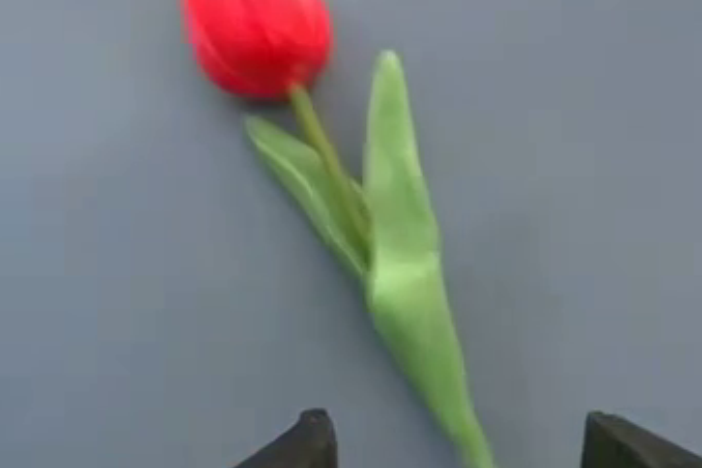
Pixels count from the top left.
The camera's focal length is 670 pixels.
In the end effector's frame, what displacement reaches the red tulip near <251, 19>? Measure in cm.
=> 4.5 centimetres to the left, 6.9 centimetres up and 7.4 centimetres forward.
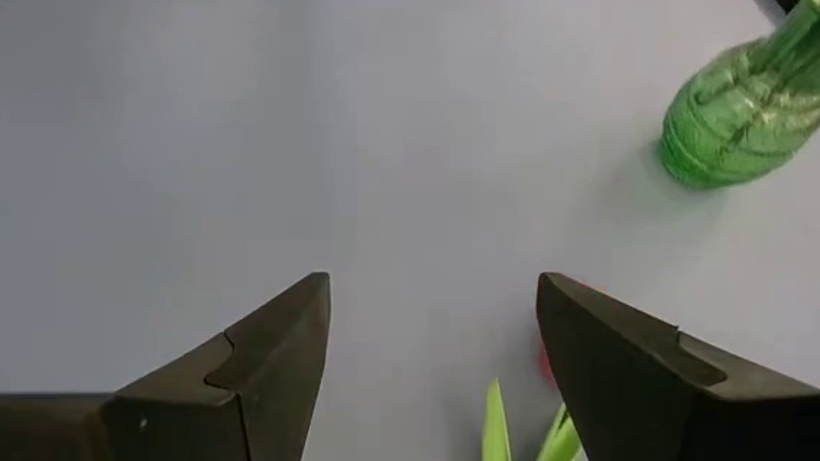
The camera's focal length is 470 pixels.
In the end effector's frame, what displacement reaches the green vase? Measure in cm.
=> 17.3 centimetres to the right, 2.3 centimetres up and 15.7 centimetres forward.
